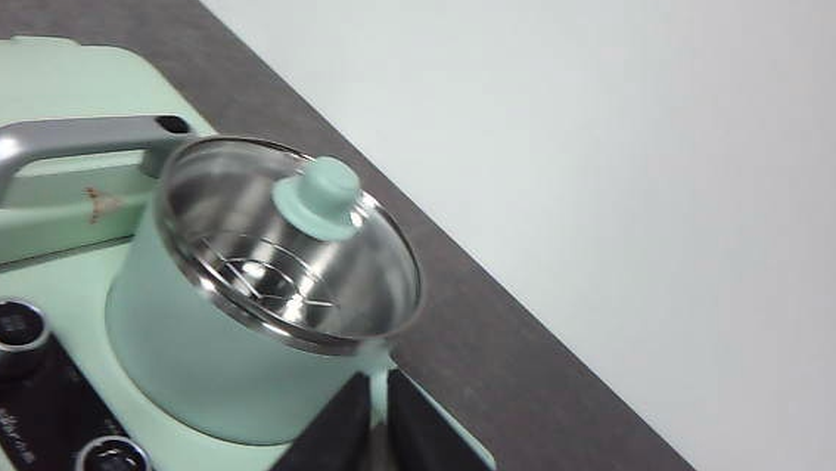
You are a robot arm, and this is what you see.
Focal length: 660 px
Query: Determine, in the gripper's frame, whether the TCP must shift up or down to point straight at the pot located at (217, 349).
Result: down
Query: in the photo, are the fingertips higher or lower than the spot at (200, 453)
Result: higher
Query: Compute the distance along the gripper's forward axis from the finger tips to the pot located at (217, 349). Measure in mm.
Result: approx. 175 mm
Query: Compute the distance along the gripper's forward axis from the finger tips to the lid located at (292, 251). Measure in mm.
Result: approx. 286 mm
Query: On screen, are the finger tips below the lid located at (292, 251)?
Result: yes
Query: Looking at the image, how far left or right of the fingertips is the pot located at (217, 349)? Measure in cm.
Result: left: 7.7 cm
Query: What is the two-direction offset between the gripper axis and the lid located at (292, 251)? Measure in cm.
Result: left: 5.4 cm and down: 9.1 cm
